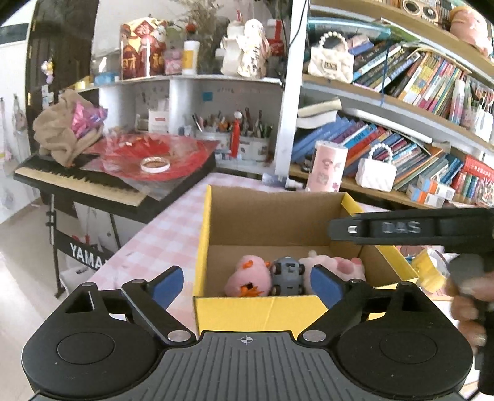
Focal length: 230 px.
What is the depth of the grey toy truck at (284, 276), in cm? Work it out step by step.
Real span ≈ 4.4 cm
Edges: (271, 276), (303, 276)
Span in pixels = 303 − 271 = 32 px
Distance from the camera = focal length × real span / span in pixels = 230 × 4.4 / 32 = 31.6 cm
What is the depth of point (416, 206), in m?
0.601
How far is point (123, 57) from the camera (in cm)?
59.4
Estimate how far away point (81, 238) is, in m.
1.036
